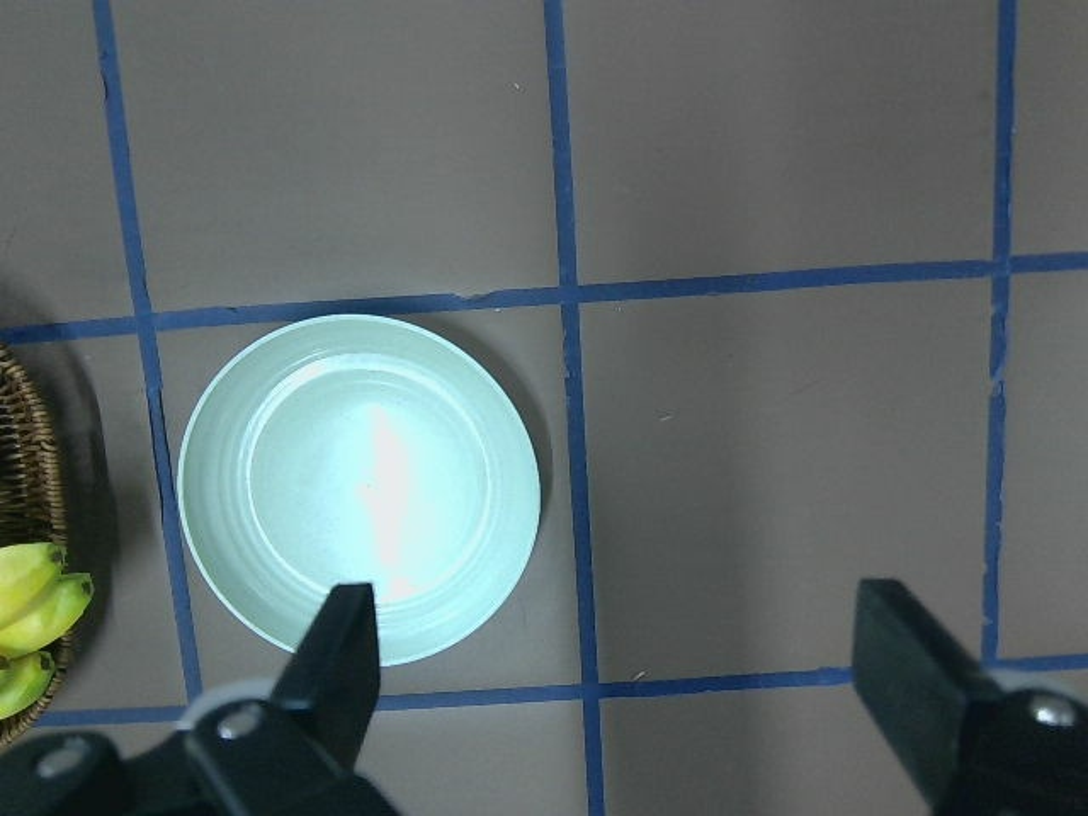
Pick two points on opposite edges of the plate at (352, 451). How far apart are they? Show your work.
Physical span ≈ 19.8 cm
Opposite edges: (181, 461), (537, 513)
Span in the image = √((537 - 181)² + (513 - 461)²) = 360 px
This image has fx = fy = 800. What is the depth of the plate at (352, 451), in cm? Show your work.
Distance = focal length × physical span / span in the image = 800 × 19.8 / 360 = 44.0 cm
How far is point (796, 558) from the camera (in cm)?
46.6
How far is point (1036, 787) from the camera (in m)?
0.08
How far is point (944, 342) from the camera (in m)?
0.45
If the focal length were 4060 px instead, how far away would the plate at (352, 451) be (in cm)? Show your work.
Distance = focal length × physical span / span in the image = 4060 × 19.8 / 360 = 223.3 cm
